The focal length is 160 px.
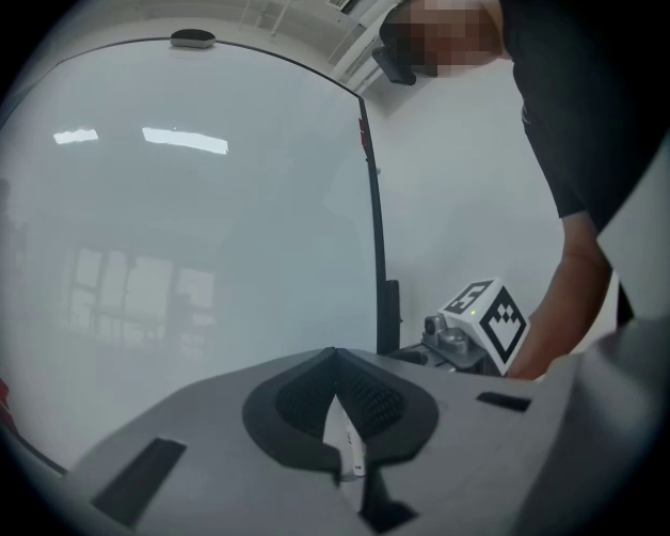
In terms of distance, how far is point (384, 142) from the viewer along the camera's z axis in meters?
0.938

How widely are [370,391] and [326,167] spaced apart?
0.913 feet

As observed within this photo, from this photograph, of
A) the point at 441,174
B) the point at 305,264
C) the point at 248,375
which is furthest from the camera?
the point at 441,174

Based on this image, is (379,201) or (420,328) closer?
(379,201)

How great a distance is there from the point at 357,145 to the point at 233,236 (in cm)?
30.2

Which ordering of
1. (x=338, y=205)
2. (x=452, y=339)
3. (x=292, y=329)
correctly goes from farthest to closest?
(x=338, y=205) → (x=292, y=329) → (x=452, y=339)

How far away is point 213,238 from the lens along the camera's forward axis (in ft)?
0.457

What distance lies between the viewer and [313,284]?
18.9 centimetres

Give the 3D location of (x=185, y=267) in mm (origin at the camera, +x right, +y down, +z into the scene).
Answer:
(-143, -1, 121)

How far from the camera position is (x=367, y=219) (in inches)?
10.00

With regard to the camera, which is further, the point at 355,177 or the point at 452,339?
the point at 355,177

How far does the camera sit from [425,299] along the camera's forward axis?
2.283ft

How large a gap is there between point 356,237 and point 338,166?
0.427ft

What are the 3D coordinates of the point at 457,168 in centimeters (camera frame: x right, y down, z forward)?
(62.4, -51.3, 63.0)

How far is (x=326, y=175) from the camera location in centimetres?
22.9

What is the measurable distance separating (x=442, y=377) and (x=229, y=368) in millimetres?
174

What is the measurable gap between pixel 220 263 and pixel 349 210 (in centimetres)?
18.7

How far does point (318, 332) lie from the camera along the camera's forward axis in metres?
0.183

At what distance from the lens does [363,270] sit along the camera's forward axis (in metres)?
0.232

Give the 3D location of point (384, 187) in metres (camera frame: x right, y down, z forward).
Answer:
(0.272, -0.444, 0.812)

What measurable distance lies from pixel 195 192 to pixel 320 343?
0.222 meters

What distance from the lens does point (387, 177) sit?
2.790 feet
